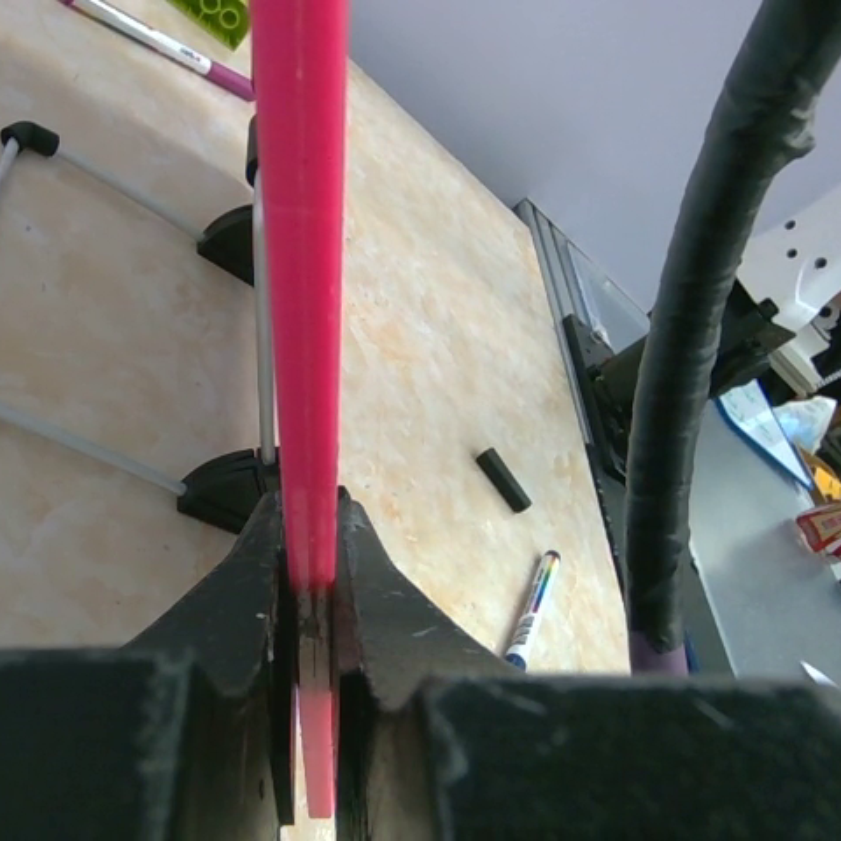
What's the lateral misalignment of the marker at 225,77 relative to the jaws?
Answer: Left 5.8 cm.
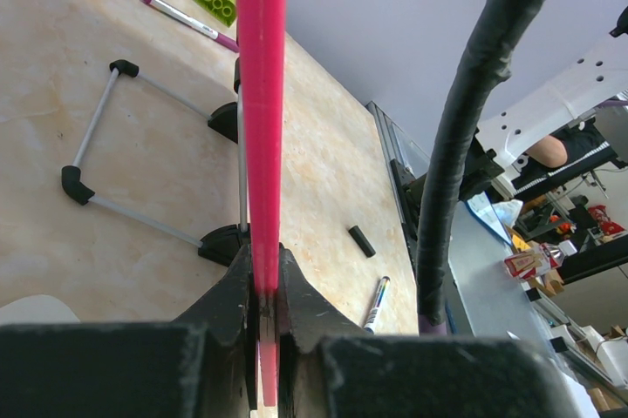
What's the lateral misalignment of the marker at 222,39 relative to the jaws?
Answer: Left 5.7 cm.
